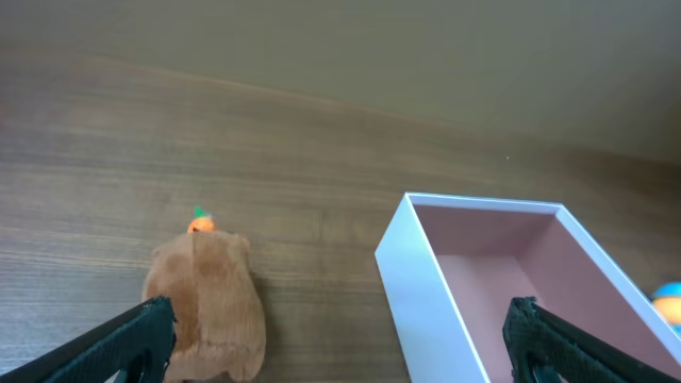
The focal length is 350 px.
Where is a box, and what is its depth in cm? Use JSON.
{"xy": [474, 251], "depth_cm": 39.5}
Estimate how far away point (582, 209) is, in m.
0.547
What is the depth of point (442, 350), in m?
0.242
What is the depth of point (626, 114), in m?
0.686
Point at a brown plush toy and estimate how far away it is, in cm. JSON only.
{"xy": [199, 276], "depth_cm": 20.6}
